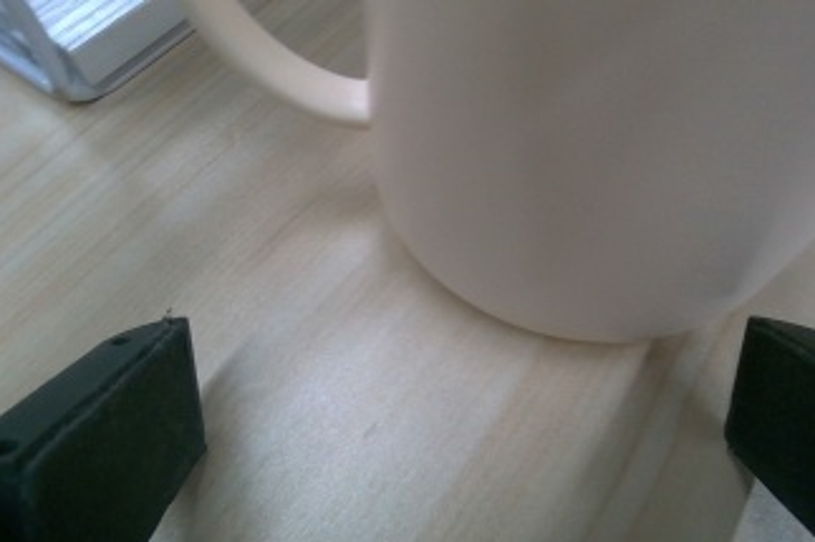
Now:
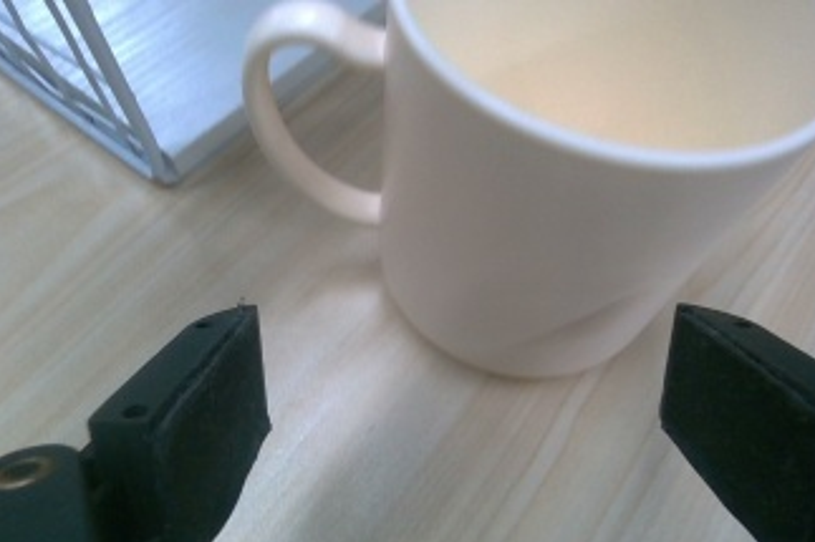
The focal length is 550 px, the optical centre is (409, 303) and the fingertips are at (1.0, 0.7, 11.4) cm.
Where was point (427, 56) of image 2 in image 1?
out of view
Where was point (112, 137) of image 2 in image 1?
out of view
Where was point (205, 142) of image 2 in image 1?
[124, 34]
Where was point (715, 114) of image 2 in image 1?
out of view
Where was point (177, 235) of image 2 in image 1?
[91, 168]
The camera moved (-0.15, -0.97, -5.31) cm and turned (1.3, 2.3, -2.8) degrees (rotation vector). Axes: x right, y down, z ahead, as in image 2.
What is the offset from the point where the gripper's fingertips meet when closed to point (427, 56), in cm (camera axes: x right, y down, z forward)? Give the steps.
In image 1: out of view, so can't triangulate
Depth ≈ 8.7 cm
Right of the camera = (x - centre x) * depth / focal length = (427 - 409) * 8.7 / 550 = 0.3 cm
Down from the camera = (y - centre y) * depth / focal length = (56 - 303) * 8.7 / 550 = -3.9 cm
Offset = (right, down, depth) - fingertips = (0.3, -3.9, 8.7) - (1.0, 0.7, 11.4) = (-0.7, -4.6, -2.7) cm
Between the fingers? no
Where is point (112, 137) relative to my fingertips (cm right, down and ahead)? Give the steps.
In image 1: out of view, so can't triangulate
Depth ≈ 18.1 cm
Right of the camera = (x - centre x) * depth / focal length = (112 - 409) * 18.1 / 550 = -9.8 cm
Down from the camera = (y - centre y) * depth / focal length = (137 - 303) * 18.1 / 550 = -5.5 cm
Offset = (right, down, depth) - fingertips = (-9.8, -5.5, 18.1) - (1.0, 0.7, 11.4) = (-10.8, -6.2, 6.7) cm
Between the fingers? no
